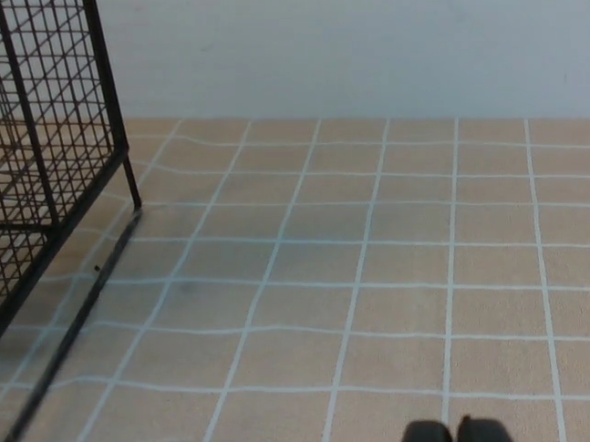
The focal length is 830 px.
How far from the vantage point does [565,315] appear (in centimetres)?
38.7

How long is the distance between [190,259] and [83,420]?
12.1 cm

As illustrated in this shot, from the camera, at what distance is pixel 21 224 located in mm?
452

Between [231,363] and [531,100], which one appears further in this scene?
[531,100]

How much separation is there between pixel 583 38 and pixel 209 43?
0.817 feet

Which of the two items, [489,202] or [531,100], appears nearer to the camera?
[489,202]

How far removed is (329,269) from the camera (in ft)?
1.449

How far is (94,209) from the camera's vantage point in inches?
20.27

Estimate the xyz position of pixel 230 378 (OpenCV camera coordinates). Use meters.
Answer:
(-0.029, 0.071, 0.376)

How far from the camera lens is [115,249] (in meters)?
0.475

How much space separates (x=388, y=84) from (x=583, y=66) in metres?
0.133

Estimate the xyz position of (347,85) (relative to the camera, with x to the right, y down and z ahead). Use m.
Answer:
(0.037, -0.094, 0.579)

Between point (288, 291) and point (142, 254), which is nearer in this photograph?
point (288, 291)

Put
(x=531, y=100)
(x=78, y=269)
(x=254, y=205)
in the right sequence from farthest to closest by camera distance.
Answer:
(x=531, y=100)
(x=254, y=205)
(x=78, y=269)

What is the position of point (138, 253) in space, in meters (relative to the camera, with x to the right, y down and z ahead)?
(-0.084, 0.018, 0.471)

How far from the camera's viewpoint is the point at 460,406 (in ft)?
1.128

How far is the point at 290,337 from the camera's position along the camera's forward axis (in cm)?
39.6

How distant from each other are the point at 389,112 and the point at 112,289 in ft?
0.791

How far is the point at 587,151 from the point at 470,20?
0.115 metres

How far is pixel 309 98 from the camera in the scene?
590mm

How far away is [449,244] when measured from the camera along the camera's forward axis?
45.0 cm

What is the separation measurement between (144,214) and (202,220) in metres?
0.035

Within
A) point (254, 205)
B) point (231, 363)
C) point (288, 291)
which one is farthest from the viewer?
point (254, 205)
